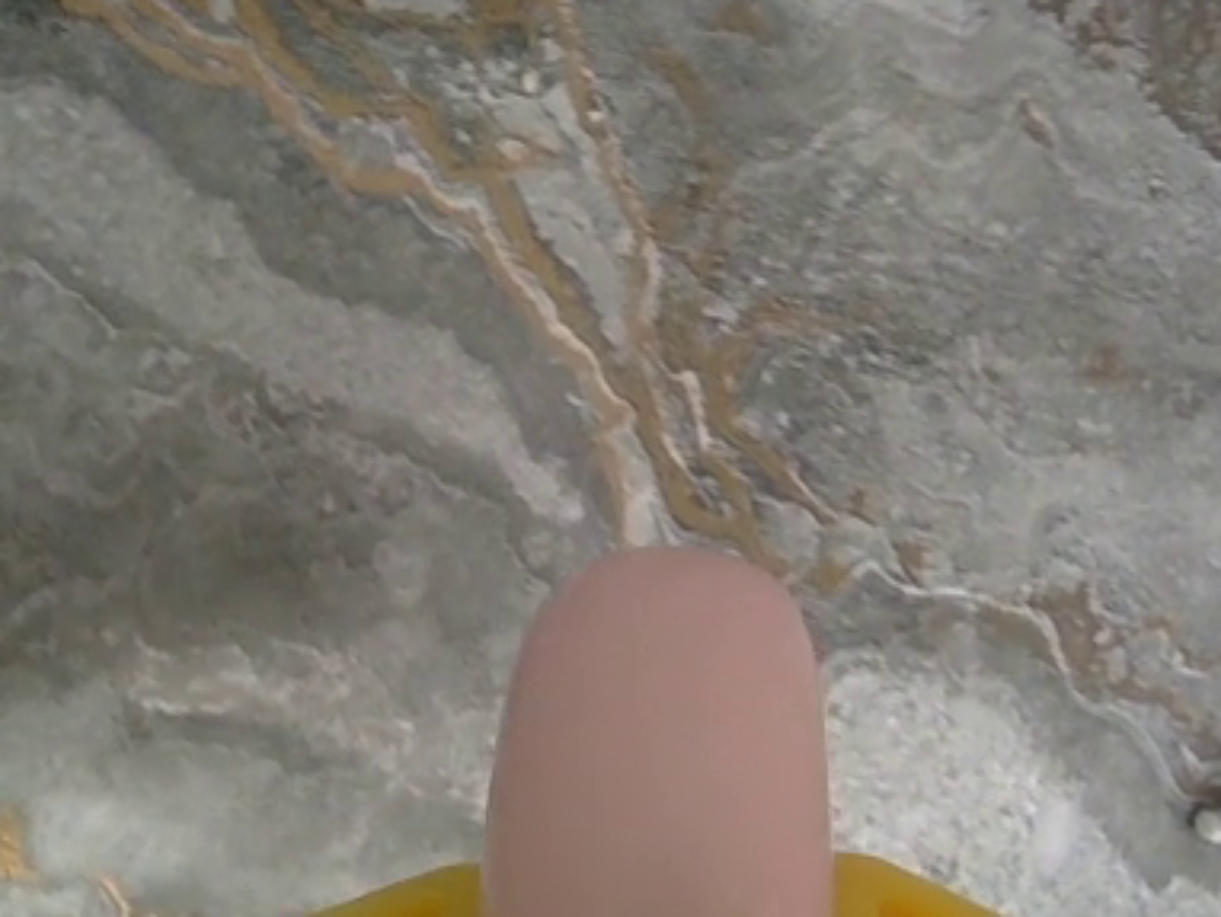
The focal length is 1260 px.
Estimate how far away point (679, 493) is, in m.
0.15
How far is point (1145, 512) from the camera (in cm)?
20.1
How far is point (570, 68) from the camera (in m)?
0.13
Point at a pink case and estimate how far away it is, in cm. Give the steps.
Pixel: (653, 758)
Edges: (481, 891), (832, 891)
Size in the image = 832 - 481 = 351 px
Physical size ≈ 1.9 cm
Distance = focal length * physical size / size in the image = 1260 * 1.9 / 351 = 6.8 cm
